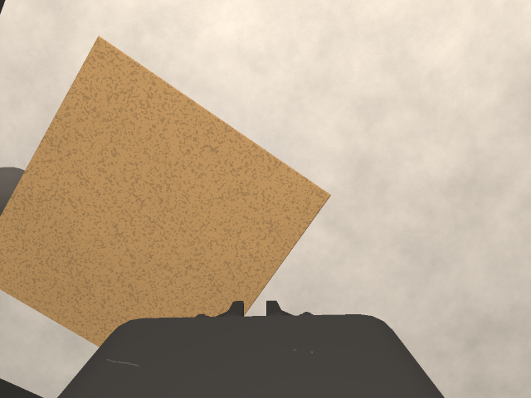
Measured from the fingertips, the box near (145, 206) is 4.6 in away.
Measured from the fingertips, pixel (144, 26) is 11.0 in away.
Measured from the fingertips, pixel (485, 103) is 12.0 in away.
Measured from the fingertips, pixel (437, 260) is 9.6 in away.
